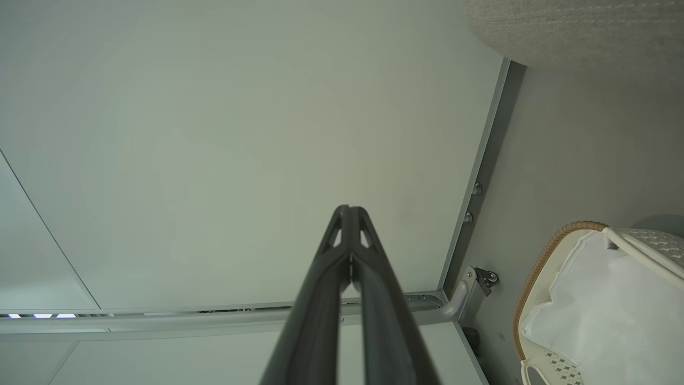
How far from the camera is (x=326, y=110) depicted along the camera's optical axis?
59.5 centimetres

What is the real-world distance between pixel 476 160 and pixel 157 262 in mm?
935

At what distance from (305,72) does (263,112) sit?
127 millimetres

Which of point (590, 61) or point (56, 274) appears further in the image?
point (56, 274)

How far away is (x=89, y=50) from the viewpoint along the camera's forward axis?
0.48 m

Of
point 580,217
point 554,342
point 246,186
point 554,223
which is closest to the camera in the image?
point 554,342

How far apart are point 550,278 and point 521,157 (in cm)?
32.7

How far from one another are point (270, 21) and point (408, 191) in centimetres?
51.1

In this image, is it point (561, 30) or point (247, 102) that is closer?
point (561, 30)

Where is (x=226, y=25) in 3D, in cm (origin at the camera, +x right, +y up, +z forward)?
(-22.4, 32.3, 49.8)

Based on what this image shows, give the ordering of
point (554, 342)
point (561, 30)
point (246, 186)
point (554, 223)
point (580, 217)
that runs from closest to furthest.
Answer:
1. point (561, 30)
2. point (554, 342)
3. point (580, 217)
4. point (554, 223)
5. point (246, 186)

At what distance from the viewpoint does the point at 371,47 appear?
0.54 metres

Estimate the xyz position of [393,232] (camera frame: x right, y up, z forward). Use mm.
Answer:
(156, -123, 784)

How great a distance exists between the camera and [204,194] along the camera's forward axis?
2.151ft

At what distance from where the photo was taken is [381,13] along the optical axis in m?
0.51

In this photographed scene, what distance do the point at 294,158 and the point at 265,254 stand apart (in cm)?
31.8

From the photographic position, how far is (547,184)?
1.812ft

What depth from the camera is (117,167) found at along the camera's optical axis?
0.59 m

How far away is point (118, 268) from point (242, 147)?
537 mm

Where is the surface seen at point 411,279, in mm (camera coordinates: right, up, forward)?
(240, -303, 895)

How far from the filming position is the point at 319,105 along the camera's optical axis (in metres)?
0.59

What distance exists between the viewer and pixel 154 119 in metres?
0.56
